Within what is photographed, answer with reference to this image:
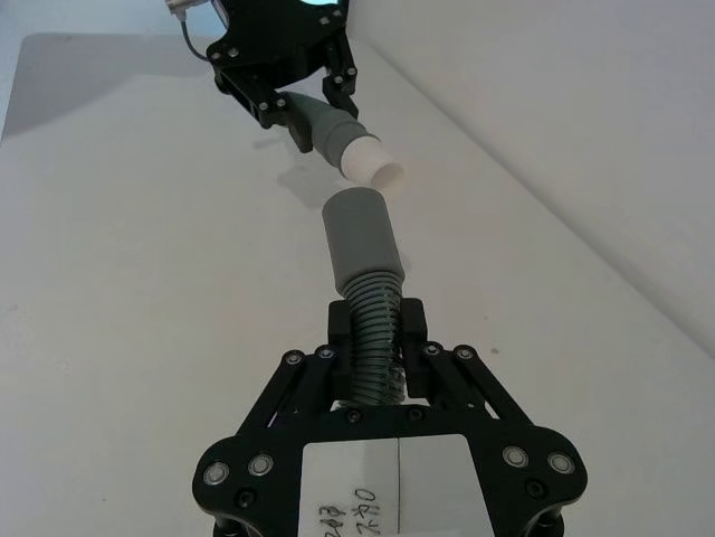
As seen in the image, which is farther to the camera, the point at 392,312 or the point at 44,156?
the point at 44,156

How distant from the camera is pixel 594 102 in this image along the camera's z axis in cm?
37.2

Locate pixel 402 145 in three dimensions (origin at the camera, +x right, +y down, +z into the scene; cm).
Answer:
(4.6, -13.1, 47.1)

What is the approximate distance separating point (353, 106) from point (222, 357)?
0.178 m

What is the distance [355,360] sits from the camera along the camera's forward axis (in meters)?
0.159

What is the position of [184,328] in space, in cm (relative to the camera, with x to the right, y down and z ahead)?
(-12.1, 4.1, 30.2)

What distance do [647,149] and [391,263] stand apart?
0.950 ft

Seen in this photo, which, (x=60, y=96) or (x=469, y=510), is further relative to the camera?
(x=60, y=96)

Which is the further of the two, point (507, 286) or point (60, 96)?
point (60, 96)

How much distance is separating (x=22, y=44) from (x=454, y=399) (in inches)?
30.25

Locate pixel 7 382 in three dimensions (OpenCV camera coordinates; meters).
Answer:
(-0.219, 0.071, 0.270)

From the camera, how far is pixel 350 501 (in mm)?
99

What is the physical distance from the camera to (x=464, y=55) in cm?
49.6

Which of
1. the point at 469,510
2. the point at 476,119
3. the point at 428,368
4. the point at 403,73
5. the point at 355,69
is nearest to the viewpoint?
the point at 469,510

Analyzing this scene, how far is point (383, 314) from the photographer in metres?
0.164

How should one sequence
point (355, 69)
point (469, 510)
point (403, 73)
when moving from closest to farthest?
point (469, 510), point (355, 69), point (403, 73)

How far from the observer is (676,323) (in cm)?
34.2

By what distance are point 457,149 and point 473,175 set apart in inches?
1.91

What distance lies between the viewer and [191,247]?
0.354 metres

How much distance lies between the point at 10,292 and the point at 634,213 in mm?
494

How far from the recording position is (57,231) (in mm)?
362

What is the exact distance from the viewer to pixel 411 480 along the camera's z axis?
103mm

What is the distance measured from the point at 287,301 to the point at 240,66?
0.514 feet
